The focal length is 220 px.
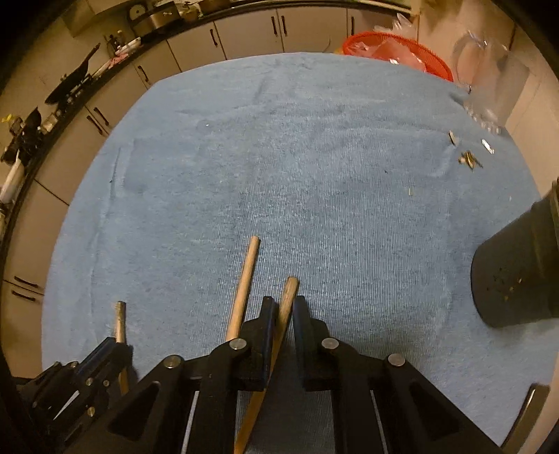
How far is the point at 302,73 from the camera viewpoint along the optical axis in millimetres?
214

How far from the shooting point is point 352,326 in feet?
0.376

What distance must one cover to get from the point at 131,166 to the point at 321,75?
0.852 ft

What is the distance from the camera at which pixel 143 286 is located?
13.9cm

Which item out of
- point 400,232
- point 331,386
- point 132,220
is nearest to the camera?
point 331,386

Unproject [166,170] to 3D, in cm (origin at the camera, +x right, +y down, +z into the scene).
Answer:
(-11.2, -7.4, 17.7)

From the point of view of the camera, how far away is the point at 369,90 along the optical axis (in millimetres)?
189

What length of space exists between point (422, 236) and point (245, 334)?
0.421 ft

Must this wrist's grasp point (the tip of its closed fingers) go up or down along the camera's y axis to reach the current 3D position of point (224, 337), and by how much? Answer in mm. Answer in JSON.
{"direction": "down", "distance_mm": 19}

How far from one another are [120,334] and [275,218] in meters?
0.155

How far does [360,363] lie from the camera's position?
66 millimetres

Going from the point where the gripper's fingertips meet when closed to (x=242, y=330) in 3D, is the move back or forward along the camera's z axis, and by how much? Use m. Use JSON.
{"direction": "back", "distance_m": 0.036}

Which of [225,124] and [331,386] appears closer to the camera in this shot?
[331,386]

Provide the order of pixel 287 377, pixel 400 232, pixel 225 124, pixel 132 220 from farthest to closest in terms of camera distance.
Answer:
1. pixel 225 124
2. pixel 132 220
3. pixel 400 232
4. pixel 287 377

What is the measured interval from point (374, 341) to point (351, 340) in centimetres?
1.4

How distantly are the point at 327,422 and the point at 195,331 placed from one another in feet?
0.334

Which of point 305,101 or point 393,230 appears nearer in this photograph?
point 393,230

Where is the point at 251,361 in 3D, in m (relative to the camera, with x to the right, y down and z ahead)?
(-0.012, 0.044, 0.073)

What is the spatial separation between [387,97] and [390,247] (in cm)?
19.0

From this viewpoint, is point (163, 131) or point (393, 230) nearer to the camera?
point (393, 230)

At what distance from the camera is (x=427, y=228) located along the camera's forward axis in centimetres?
12.8

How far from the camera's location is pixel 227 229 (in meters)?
0.145

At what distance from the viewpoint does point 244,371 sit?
68 mm

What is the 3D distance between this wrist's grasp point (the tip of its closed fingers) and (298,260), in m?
0.030

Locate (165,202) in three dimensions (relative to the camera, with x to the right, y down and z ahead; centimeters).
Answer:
(-10.0, -3.8, 16.2)

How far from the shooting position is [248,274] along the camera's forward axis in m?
0.130

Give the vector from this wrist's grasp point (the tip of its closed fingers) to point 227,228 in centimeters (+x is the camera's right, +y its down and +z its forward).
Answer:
(-3.9, -4.9, 1.6)
